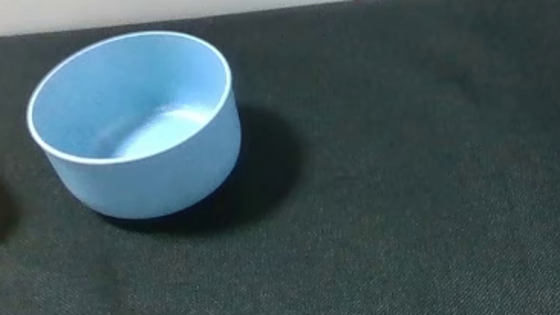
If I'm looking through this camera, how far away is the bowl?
47.8 cm
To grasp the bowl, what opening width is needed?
9.9 cm
